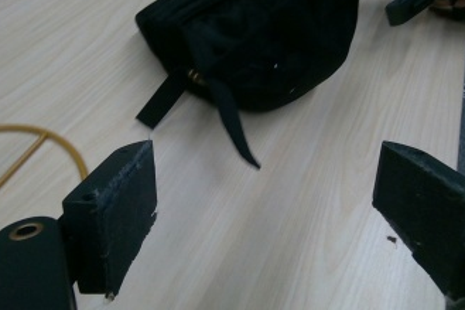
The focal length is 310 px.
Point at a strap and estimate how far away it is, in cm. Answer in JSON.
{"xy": [171, 89], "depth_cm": 26.9}
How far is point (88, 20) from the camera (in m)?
0.34
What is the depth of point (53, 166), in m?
0.23
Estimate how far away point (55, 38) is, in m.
0.32
